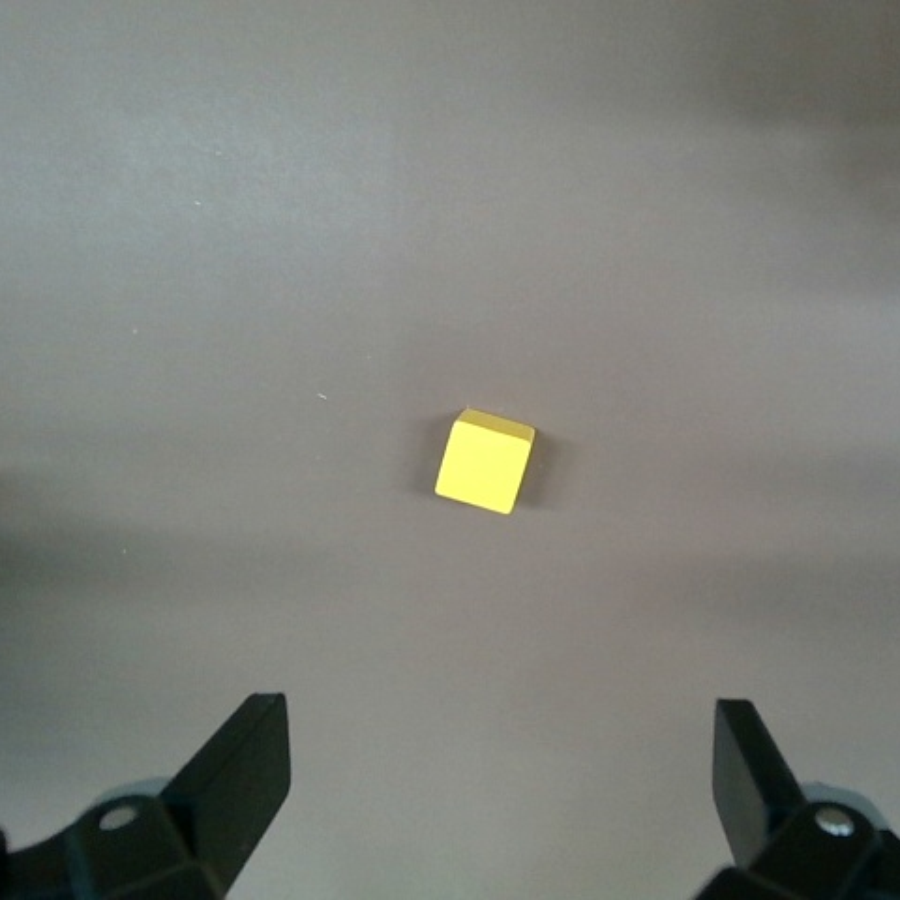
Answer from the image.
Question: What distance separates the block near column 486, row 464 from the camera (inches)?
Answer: 17.6

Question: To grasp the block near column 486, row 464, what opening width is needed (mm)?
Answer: 52

